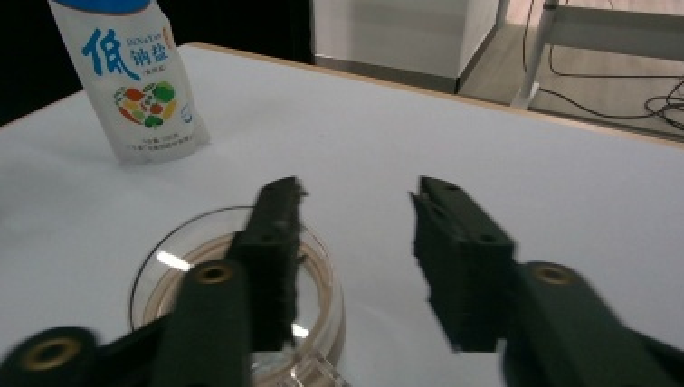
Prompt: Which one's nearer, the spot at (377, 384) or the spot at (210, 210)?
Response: spot at (377, 384)

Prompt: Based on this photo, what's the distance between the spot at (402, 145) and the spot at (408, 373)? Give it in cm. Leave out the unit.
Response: 22.3

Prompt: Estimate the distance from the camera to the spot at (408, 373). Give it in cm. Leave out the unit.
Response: 22.4

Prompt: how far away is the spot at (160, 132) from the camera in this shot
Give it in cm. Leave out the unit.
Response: 35.9

